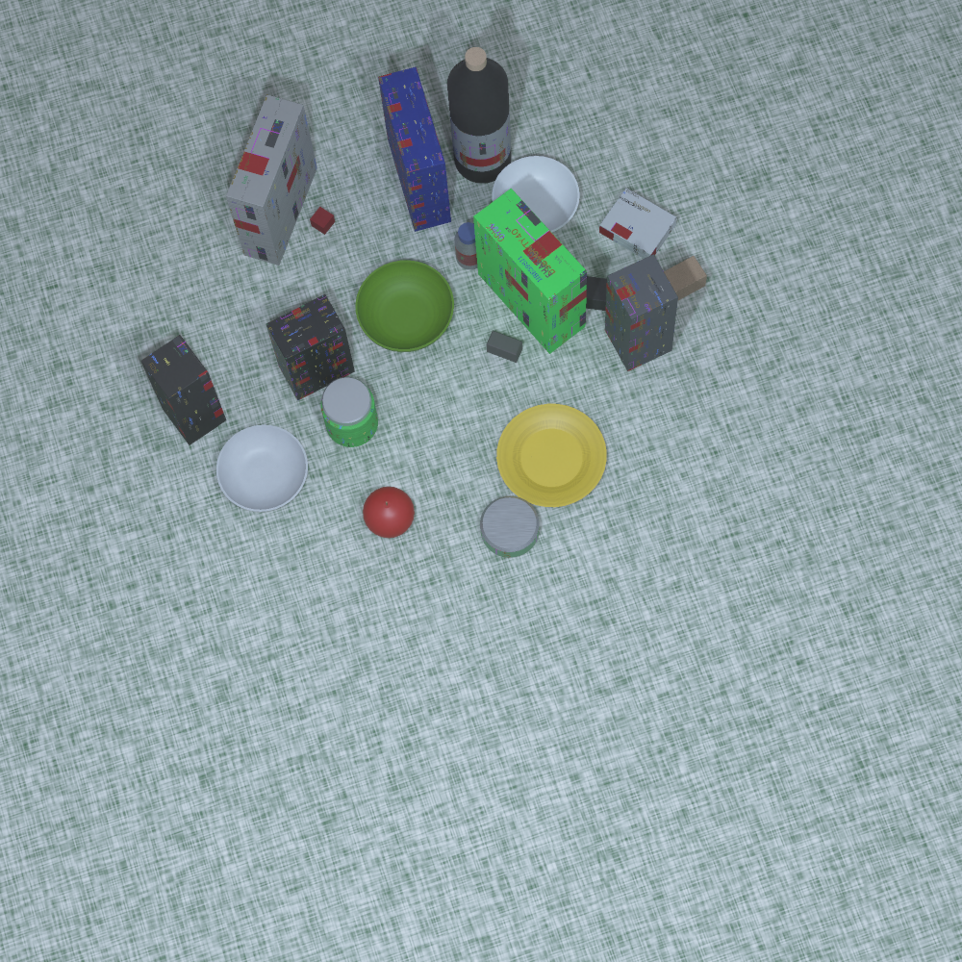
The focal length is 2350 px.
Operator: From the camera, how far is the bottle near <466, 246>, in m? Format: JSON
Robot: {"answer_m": 3.5}
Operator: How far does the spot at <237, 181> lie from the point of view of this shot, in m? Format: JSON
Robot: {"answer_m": 3.4}
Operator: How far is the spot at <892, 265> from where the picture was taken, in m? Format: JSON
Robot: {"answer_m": 3.5}
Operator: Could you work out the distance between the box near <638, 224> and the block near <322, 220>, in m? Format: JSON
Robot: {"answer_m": 0.5}
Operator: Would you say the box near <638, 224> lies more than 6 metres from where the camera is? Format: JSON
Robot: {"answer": false}
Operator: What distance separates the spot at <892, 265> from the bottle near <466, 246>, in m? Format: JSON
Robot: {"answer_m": 0.6}
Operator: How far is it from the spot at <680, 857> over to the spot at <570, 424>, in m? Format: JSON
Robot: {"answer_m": 0.7}
